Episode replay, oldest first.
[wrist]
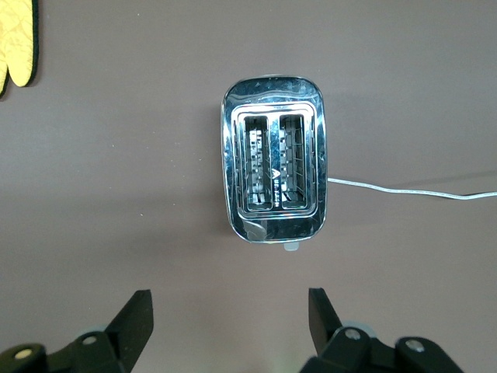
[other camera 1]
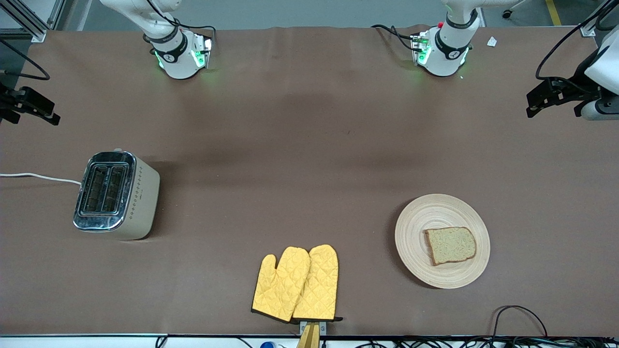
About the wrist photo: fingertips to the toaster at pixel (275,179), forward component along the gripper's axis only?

29.2 centimeters.

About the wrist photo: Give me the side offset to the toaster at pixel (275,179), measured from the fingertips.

5.1 centimeters right.

